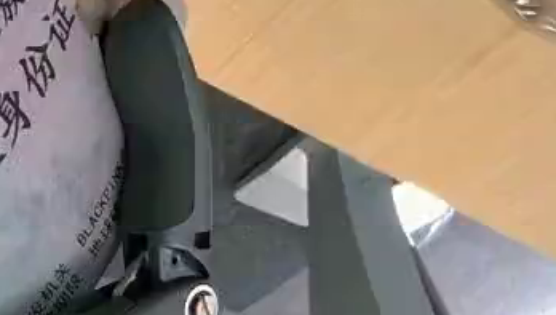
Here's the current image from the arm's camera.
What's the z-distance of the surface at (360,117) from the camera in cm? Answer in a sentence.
From where the picture was taken, the surface at (360,117) is about 34.2 centimeters away.

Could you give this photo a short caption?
Printed fabric beside a wooden tabletop

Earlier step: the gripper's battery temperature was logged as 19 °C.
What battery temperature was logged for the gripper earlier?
The gripper's battery temperature was logged as 19 °C.

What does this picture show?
It shows a light wood-coloured tabletop at the upper right, a dark grey curved part in the middle, and a pale item printed with dark Chinese characters on the left, with a grey floor below.

